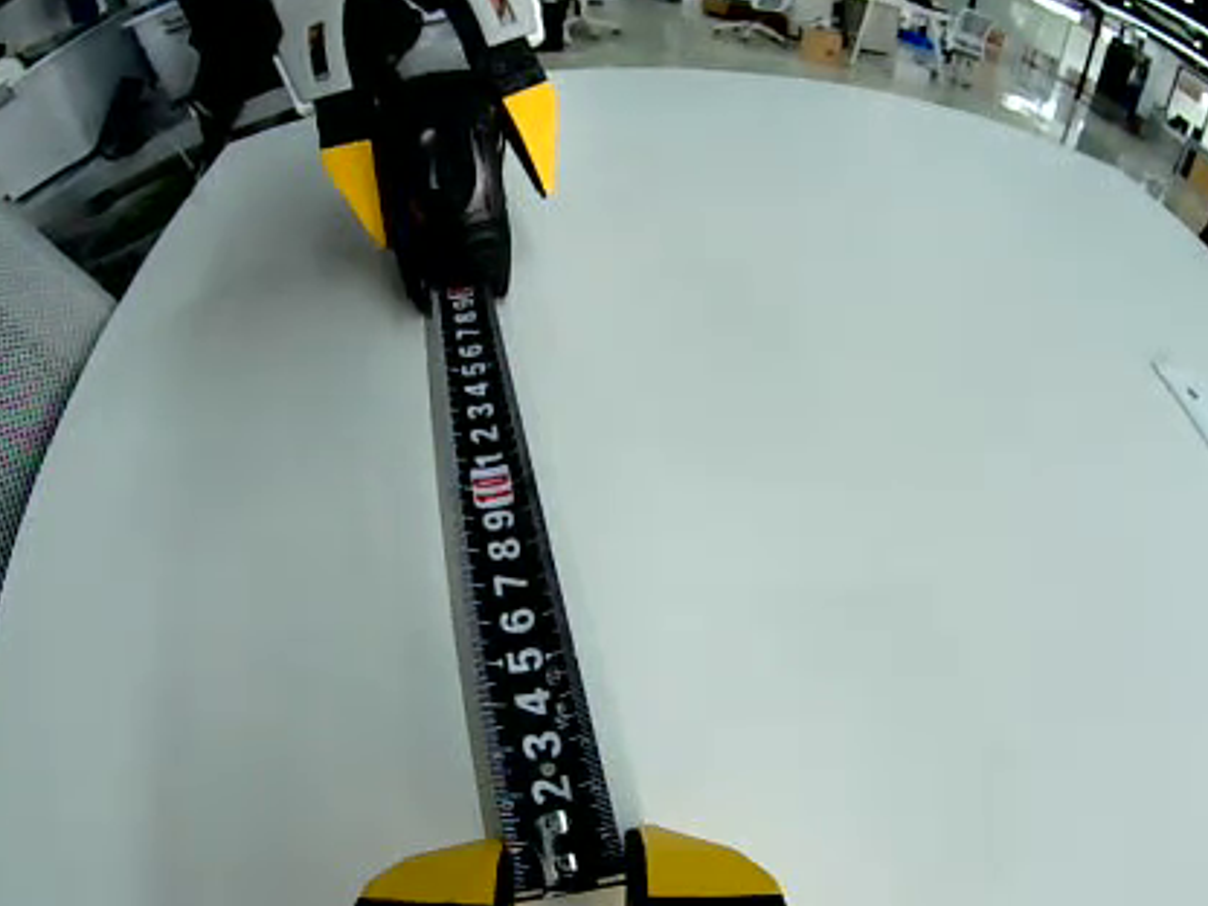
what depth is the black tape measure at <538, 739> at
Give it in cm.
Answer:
About 12.2 centimetres.
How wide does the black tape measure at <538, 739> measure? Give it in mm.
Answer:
About 24 millimetres.
